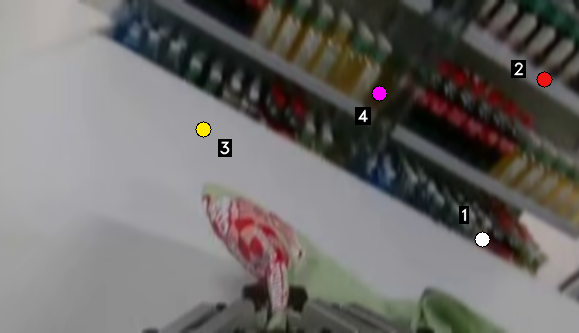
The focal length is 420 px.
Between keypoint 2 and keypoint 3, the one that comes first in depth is keypoint 3.
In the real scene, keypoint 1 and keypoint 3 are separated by five feet, point to point.
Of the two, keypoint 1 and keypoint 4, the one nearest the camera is keypoint 4.
